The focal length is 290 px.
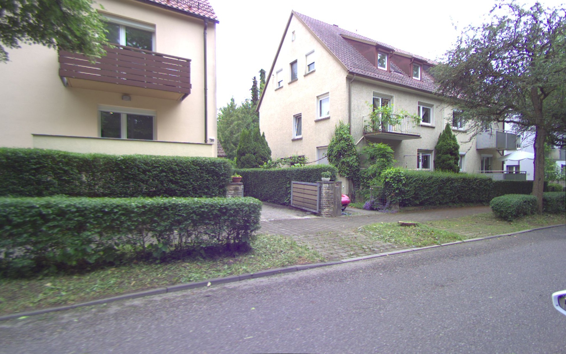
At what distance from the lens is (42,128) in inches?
338

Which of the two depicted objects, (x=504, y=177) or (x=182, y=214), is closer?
(x=182, y=214)

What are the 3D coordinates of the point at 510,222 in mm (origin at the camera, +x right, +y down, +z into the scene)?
(7862, 1452, 10134)

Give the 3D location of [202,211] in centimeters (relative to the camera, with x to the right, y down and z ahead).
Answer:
(-134, 50, 467)

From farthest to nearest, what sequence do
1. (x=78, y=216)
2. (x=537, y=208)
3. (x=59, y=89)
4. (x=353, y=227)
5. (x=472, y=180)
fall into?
(x=472, y=180) > (x=537, y=208) > (x=59, y=89) > (x=353, y=227) > (x=78, y=216)

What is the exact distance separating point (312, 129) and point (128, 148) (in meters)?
11.3

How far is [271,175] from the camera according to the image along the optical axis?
13980mm

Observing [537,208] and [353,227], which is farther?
[537,208]

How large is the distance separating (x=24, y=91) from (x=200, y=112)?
502 centimetres

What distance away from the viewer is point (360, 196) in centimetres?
1478

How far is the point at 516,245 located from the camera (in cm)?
681

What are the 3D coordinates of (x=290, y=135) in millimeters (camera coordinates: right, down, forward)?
(364, -2799, 19500)

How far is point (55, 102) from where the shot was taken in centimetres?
875

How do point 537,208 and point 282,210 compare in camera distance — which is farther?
point 537,208

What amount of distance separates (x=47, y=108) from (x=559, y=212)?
65.4ft

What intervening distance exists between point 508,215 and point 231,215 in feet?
35.7

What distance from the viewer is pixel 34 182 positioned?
6258 millimetres

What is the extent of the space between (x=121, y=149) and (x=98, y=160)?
116cm

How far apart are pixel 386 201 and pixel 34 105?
42.5 ft

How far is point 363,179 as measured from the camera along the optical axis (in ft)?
49.2

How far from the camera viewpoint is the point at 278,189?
1368 cm

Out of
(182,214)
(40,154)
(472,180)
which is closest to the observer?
(182,214)

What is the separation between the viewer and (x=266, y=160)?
49.5ft
